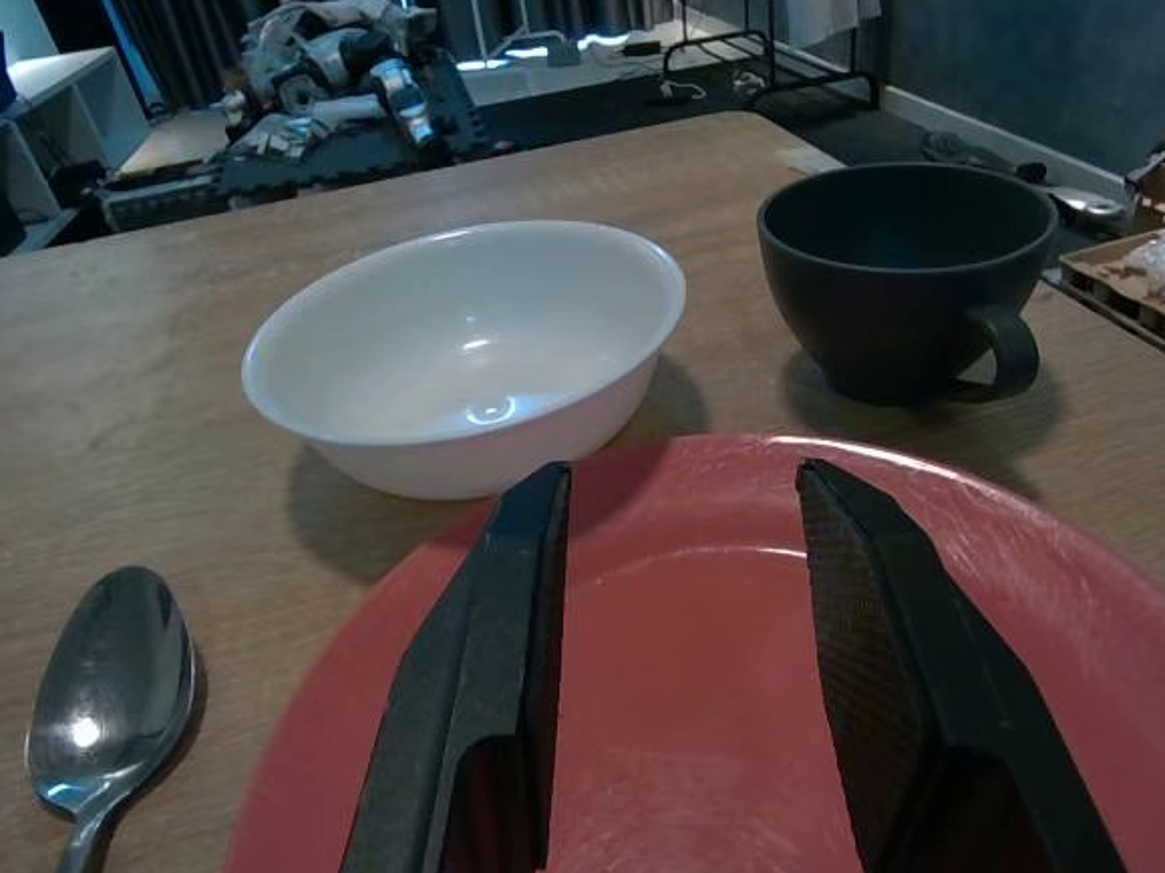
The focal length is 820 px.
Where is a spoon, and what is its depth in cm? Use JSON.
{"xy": [119, 684], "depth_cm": 21.7}
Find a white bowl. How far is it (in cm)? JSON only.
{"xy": [467, 357], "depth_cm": 34.1}
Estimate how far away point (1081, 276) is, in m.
1.42
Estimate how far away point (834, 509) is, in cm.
9.4
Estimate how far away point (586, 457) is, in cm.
26.9
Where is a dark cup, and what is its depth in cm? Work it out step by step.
Position in the image: (852, 270)
Edge pixels: (769, 283), (1035, 283)
Size in the image = 1035 - 769 = 266 px
Actual size: about 8.3 cm
Depth = focal length * actual size / size in the image = 820 * 8.3 / 266 = 25.6 cm
